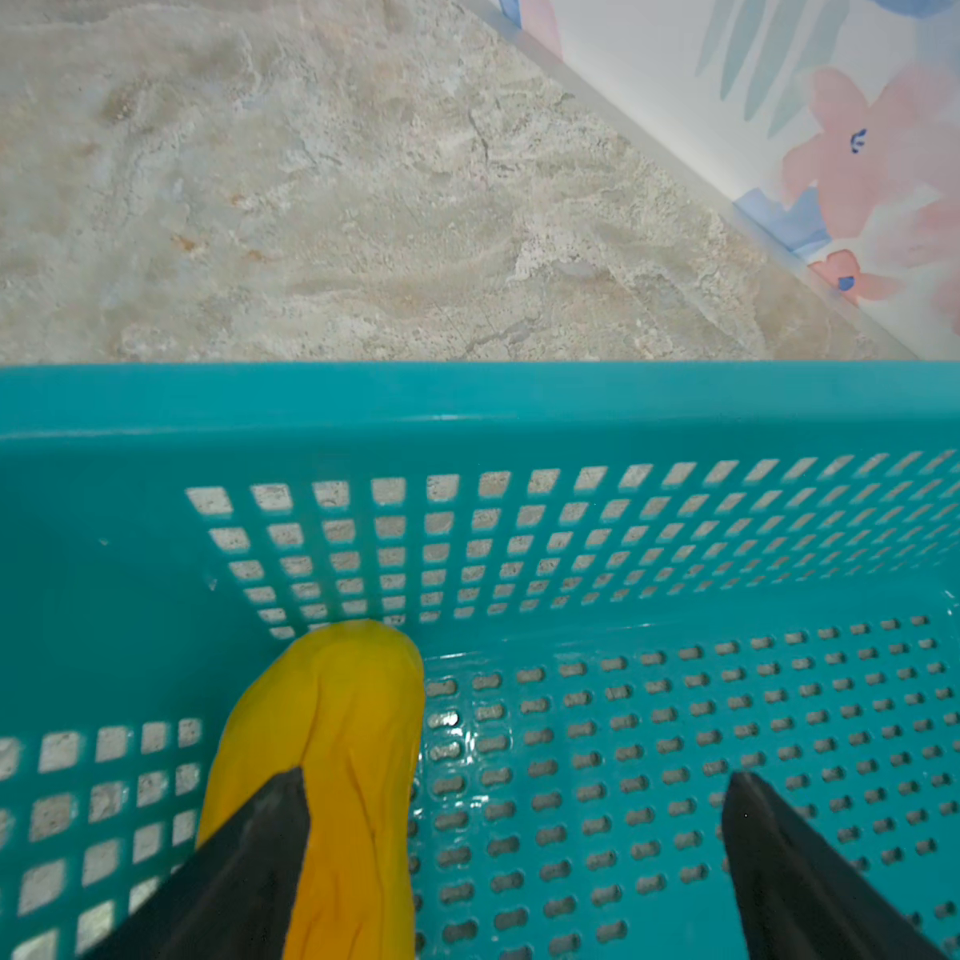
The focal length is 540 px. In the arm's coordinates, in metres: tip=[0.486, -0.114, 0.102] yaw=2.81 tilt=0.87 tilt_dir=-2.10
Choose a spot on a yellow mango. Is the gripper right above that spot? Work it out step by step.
Yellow mango: at (330, 714)
Where the gripper would land: (457, 759)
Error right in the image ≈ -0.037 m
Error up in the image ≈ 0.012 m
Image right, in the arm's axes = (cos(yaw), sin(yaw)) = (cos(2.81), sin(2.81)) = (-0.946, 0.326)
Image up, in the arm's axes = (-sin(yaw), cos(yaw)) = (-0.326, -0.946)
Move = error right × image right + error up × image up = -0.037 × (-0.946, 0.326) + 0.012 × (-0.326, -0.946) = (0.031, -0.023) m
New position = tip + move = (0.486, -0.114) + (0.031, -0.023) = (0.517, -0.137) m
Length of the move = √(0.031² + (-0.023)²) = 0.039 m
Lined up (within 0.02 m)? 0.039 ≥ 0.02, so no
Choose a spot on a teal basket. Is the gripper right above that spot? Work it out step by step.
Teal basket: at (932, 591)
Where the gripper would land: (457, 759)
Error right in the image ≈ 0.194 m
Error up in the image ≈ 0.057 m
Image right, in the arm's axes = (cos(yaw), sin(yaw)) = (cos(2.81), sin(2.81)) = (-0.946, 0.326)
Image up, in the arm's axes = (-sin(yaw), cos(yaw)) = (-0.326, -0.946)
Move = error right × image right + error up × image up = 0.194 × (-0.946, 0.326) + 0.057 × (-0.326, -0.946) = (-0.202, 0.009) m
New position = tip + move = (0.486, -0.114) + (-0.202, 0.009) = (0.284, -0.105) m
Length of the move = √((-0.202)² + 0.009²) = 0.202 m
Lined up (within 0.02 m)? 0.202 ≥ 0.02, so no
